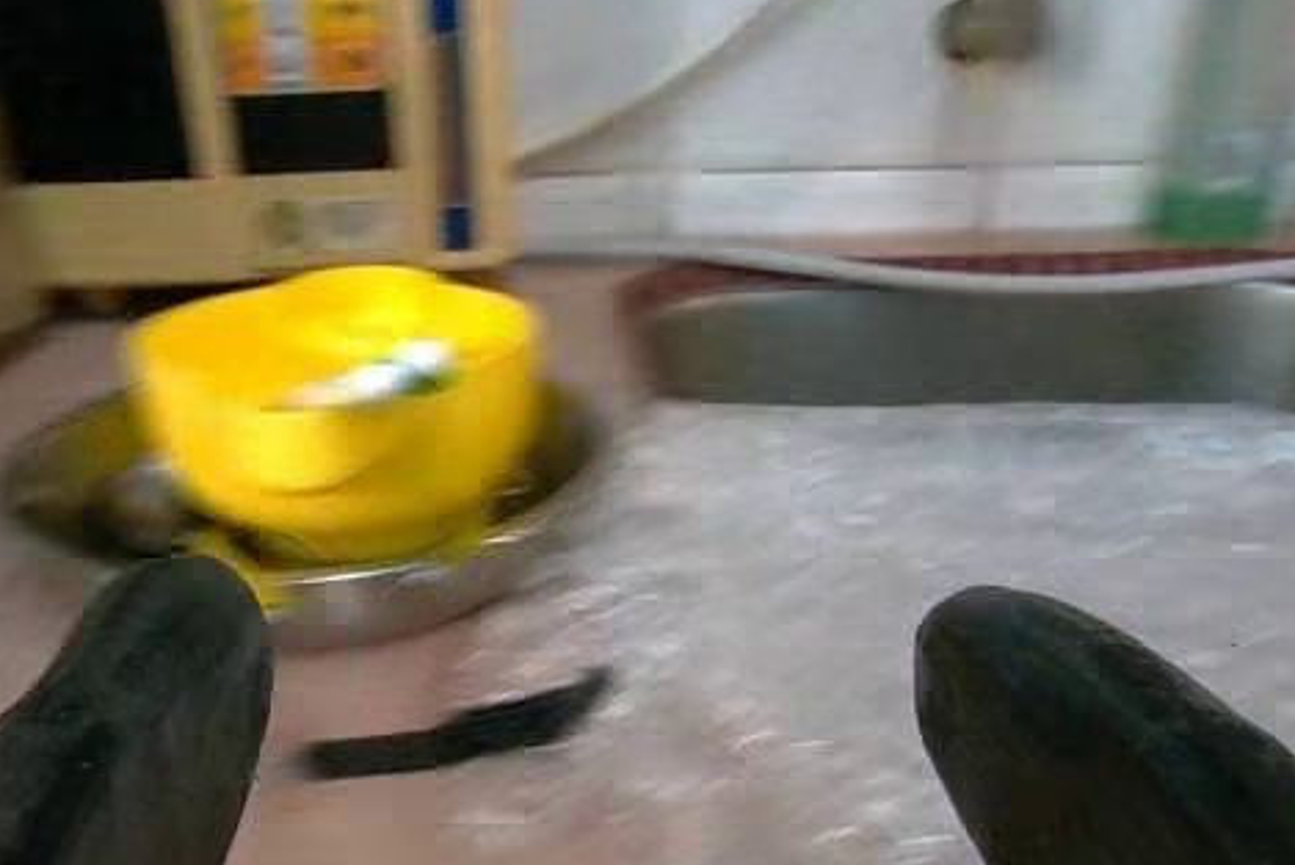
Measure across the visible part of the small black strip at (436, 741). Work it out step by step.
True size ≈ 6.3 cm
Edges: (308, 776), (610, 695)
Size in pixels = sqrt((610 - 308)^2 + (776 - 695)^2) = 313 px
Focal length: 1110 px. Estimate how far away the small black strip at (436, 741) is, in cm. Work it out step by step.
Depth = focal length * true size / size in pixels = 1110 * 6.3 / 313 = 22.3 cm
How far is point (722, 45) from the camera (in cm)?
61.0
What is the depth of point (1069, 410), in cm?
28.6
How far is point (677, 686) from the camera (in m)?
0.217
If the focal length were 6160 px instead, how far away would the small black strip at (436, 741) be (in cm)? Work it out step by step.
Depth = focal length * true size / size in pixels = 6160 * 6.3 / 313 = 124.0 cm
